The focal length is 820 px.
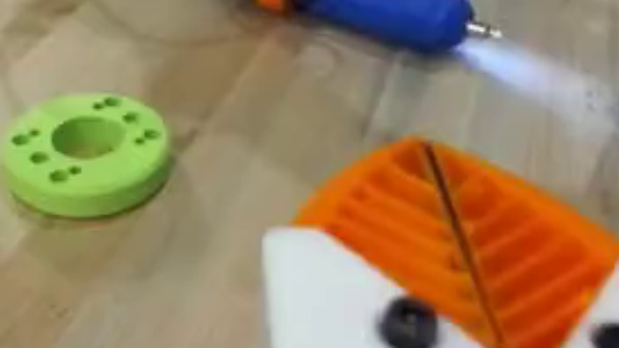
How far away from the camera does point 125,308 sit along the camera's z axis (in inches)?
14.42

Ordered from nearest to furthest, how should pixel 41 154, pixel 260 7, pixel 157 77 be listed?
pixel 41 154, pixel 157 77, pixel 260 7

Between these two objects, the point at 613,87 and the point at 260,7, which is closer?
the point at 613,87

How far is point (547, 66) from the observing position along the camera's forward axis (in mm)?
565

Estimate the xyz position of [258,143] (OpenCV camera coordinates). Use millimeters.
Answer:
(-29, -18, 470)

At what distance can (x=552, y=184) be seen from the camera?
46.6cm

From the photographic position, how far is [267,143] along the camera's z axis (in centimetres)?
47.1

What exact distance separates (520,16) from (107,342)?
1.331ft

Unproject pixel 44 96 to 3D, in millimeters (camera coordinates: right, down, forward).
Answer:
(-162, -47, 486)

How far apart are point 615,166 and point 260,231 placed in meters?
0.212

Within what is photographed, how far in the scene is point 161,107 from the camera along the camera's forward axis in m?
0.489

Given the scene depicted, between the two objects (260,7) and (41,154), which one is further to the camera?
(260,7)

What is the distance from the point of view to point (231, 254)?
39.9 centimetres

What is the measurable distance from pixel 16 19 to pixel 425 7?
0.924ft

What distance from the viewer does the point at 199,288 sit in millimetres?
380

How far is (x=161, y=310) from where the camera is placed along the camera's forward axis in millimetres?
369

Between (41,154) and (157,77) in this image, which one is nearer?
(41,154)

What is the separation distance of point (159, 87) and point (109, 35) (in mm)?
73

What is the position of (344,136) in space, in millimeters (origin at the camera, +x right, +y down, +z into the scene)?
(20, -22, 482)

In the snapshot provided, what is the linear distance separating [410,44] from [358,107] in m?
0.080

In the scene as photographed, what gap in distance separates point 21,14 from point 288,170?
24.5 centimetres

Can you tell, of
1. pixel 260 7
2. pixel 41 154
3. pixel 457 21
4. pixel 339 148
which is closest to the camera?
pixel 41 154

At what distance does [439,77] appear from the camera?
0.542m
